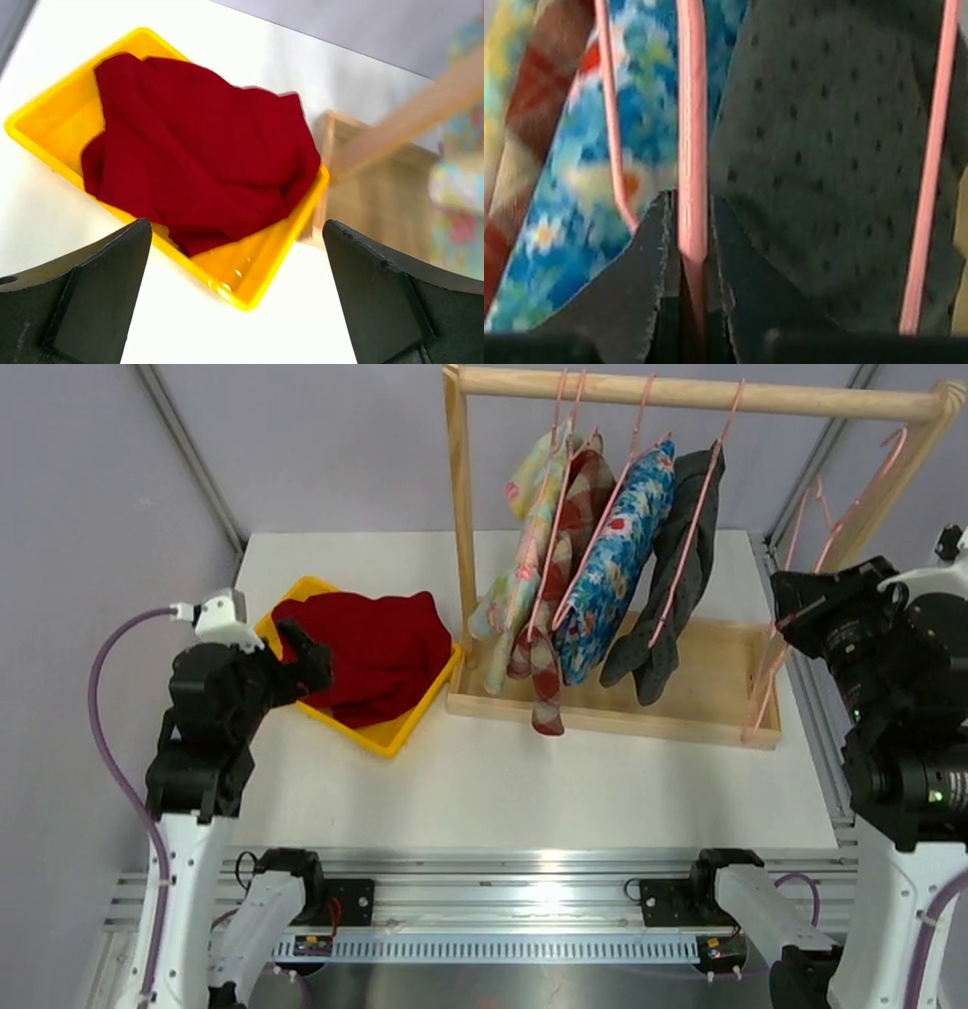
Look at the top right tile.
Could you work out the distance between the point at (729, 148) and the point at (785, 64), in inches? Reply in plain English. Best guess: 1.9 inches.
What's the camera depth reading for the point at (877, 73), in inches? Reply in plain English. The camera is 14.5 inches from the point at (877, 73).
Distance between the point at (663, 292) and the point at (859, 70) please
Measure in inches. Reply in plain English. I'd say 11.3 inches.
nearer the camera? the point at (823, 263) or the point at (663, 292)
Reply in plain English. That's the point at (663, 292).
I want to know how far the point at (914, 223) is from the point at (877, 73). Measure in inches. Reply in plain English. About 3.3 inches.
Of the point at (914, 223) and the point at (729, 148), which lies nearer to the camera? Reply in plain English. The point at (729, 148), I think.
